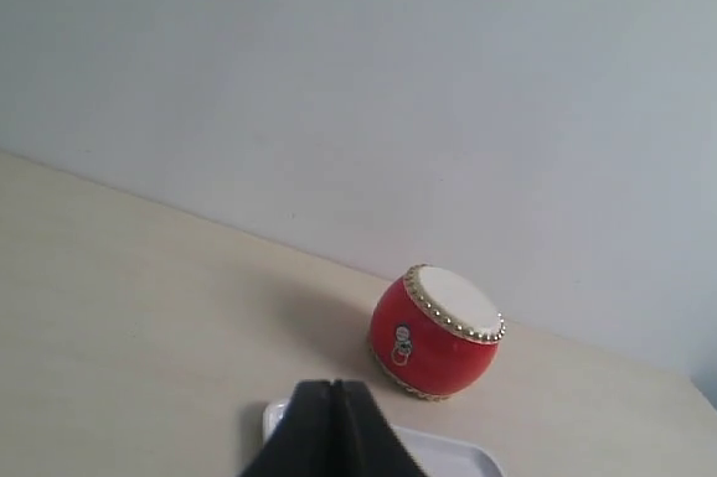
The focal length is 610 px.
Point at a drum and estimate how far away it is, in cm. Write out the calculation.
Location: (437, 333)
Opposite edges: (385, 292), (482, 373)
Apparent size = sqrt((482 - 385)^2 + (373 - 292)^2) = 126 px
Physical size ≈ 13.3 cm
Depth = focal length * physical size / apparent size = 610 * 13.3 / 126 = 64.4 cm
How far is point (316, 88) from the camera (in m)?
0.673
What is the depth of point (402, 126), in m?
0.712
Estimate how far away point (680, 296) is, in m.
0.928
